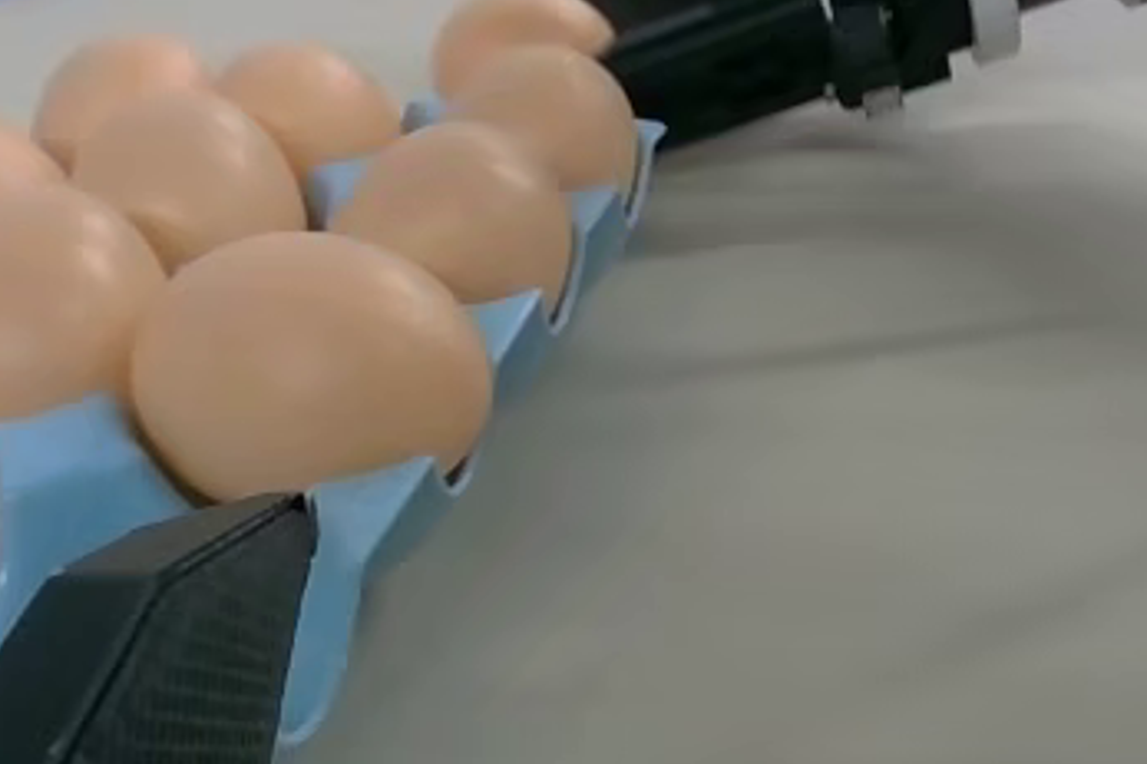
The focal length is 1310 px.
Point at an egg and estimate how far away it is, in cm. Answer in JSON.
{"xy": [309, 358], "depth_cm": 18.0}
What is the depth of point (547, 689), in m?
0.194
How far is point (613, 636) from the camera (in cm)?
20.2
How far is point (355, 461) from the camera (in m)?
0.180
